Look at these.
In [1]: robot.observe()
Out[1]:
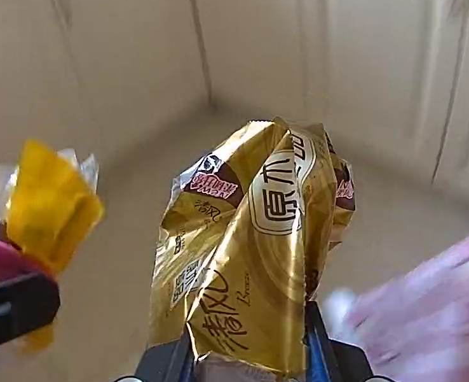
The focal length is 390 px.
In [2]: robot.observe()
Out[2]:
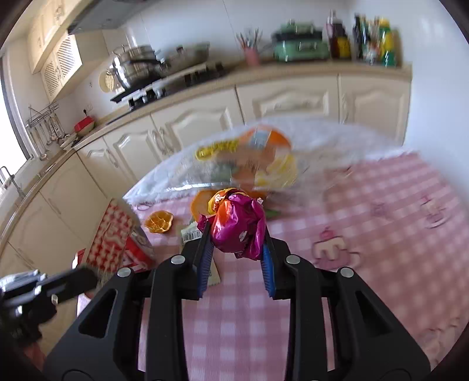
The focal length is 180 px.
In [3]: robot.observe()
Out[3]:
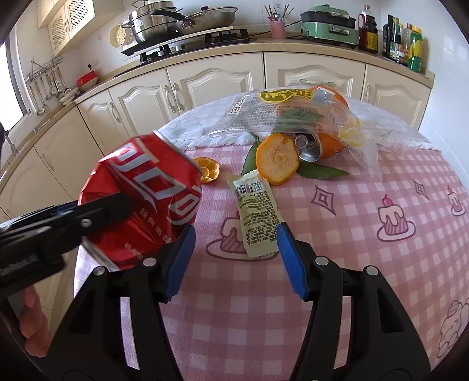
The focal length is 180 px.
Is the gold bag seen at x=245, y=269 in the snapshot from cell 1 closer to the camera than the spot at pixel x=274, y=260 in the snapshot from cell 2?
Nope.
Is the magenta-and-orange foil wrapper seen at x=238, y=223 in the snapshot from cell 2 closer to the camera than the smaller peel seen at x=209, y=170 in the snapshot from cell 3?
Yep.
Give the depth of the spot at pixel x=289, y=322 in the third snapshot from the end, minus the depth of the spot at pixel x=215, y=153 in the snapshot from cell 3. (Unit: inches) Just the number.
-4.6
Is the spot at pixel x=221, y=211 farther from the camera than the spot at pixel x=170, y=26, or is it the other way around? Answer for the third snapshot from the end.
spot at pixel x=170, y=26
